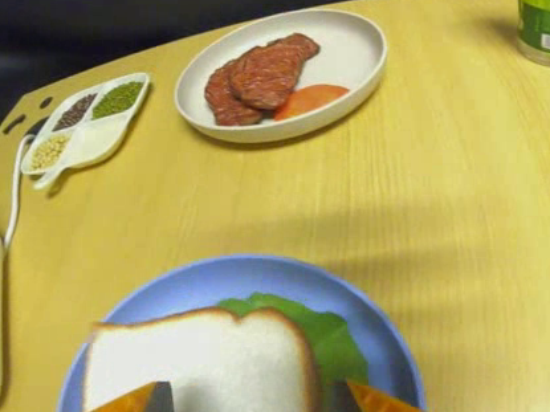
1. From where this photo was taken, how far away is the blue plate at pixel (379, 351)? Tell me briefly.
The blue plate at pixel (379, 351) sits 18.9 cm from the camera.
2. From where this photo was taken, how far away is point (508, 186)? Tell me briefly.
Point (508, 186) sits 25.2 cm from the camera.
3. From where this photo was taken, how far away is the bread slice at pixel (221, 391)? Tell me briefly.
The bread slice at pixel (221, 391) sits 17.8 cm from the camera.
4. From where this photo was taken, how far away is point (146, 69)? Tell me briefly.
Point (146, 69) sits 52.4 cm from the camera.
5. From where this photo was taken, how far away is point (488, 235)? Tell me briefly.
Point (488, 235) sits 23.6 cm from the camera.
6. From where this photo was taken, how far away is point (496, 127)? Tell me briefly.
Point (496, 127) sits 28.5 cm from the camera.
